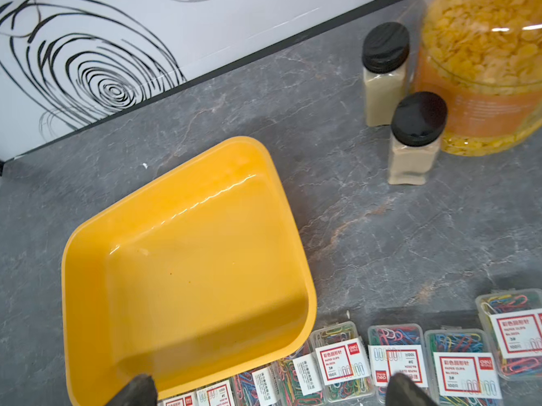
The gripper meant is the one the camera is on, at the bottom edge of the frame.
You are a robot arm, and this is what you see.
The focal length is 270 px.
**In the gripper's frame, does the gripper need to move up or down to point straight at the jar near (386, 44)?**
Up

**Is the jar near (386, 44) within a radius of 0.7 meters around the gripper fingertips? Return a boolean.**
True

